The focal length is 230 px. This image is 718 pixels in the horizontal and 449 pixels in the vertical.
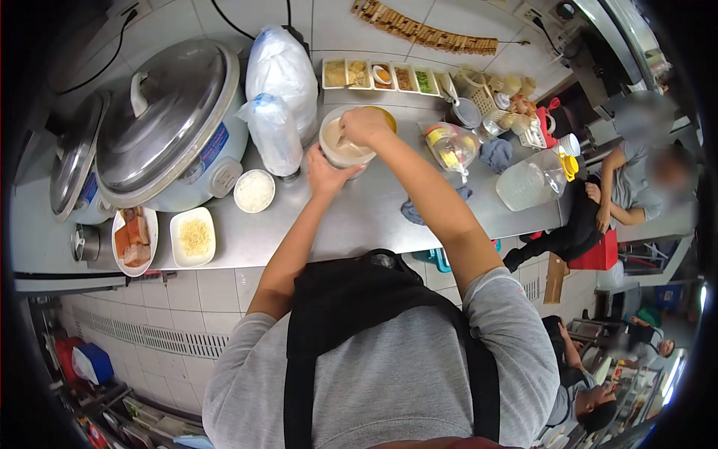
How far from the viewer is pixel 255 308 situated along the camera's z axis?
0.33m

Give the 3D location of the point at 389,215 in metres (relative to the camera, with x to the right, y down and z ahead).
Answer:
(0.071, -0.024, 0.629)

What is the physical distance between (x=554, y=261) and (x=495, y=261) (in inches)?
87.73

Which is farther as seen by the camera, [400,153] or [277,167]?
[277,167]

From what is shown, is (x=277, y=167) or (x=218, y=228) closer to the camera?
(x=277, y=167)

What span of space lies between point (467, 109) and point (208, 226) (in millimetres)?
849

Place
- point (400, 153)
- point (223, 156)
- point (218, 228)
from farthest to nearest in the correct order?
1. point (218, 228)
2. point (223, 156)
3. point (400, 153)

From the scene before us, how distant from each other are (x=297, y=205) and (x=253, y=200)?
148 millimetres

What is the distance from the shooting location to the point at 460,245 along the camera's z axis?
0.31m

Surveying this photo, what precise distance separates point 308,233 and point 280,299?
0.14 meters

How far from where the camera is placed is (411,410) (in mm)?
136

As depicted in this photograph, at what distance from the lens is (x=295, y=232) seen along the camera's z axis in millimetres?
421

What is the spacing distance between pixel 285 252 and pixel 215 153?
25.7 cm

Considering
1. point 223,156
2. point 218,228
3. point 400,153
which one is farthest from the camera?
point 218,228

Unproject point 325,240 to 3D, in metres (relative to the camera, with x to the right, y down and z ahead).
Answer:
(-0.100, 0.040, 0.587)

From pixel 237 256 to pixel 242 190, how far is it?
0.557ft

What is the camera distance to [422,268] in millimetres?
1286

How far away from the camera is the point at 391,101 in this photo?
2.267 feet

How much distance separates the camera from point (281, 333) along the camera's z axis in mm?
230

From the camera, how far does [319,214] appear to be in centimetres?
45.0

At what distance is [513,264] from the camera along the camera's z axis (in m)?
1.14

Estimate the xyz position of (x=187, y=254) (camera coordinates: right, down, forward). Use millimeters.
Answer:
(-477, 79, 484)
